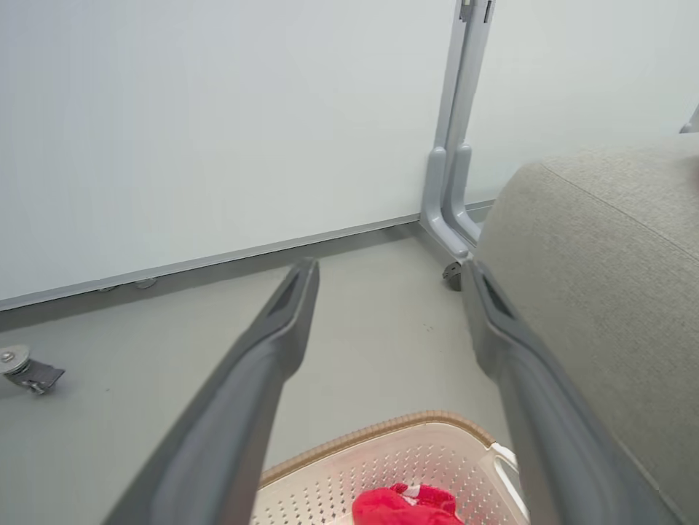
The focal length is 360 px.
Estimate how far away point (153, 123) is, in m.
0.488
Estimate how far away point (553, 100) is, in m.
0.801
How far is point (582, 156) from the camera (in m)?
0.473
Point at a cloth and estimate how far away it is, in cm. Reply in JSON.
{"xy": [397, 505], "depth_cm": 36.9}
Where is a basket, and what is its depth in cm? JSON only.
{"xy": [429, 449], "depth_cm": 38.9}
